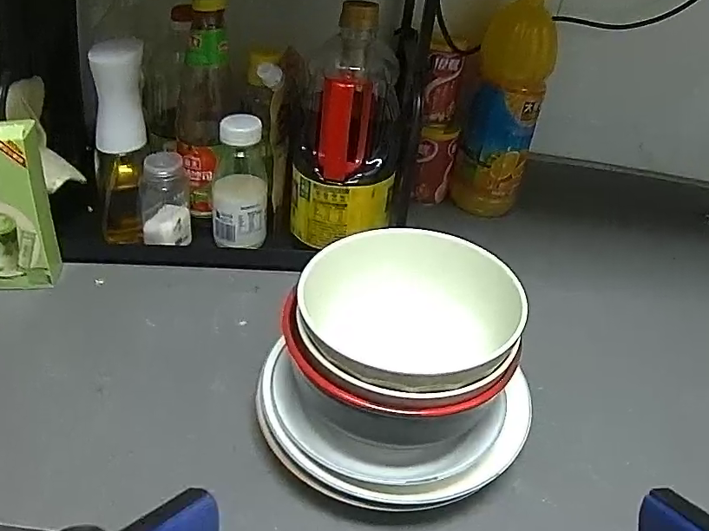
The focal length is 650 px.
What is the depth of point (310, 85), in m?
0.534
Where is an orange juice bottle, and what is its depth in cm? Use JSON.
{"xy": [521, 37], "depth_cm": 59.7}
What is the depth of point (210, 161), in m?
0.570
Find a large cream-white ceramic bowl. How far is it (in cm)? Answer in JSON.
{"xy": [405, 307], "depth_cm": 45.6}
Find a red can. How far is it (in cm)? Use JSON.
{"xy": [444, 111], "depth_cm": 66.6}
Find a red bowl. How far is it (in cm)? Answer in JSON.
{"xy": [299, 354], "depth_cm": 40.0}
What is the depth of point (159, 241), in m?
0.575
